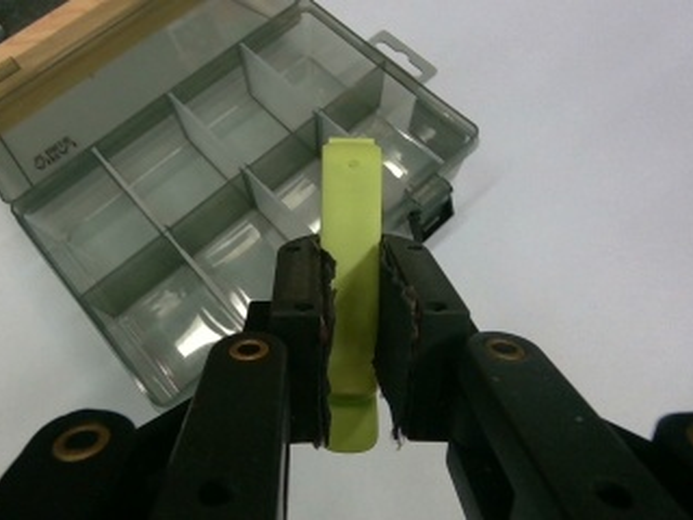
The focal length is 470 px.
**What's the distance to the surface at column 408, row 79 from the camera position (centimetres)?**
Estimated at 24.5 centimetres.

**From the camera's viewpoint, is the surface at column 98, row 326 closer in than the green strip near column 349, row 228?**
no

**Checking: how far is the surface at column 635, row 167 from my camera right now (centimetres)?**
Estimated at 27.8 centimetres.

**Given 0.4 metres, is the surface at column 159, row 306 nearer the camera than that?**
yes

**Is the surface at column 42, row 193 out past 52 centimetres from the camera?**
no

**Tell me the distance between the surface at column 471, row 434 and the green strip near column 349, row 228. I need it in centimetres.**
Somewhere around 4.0 centimetres.

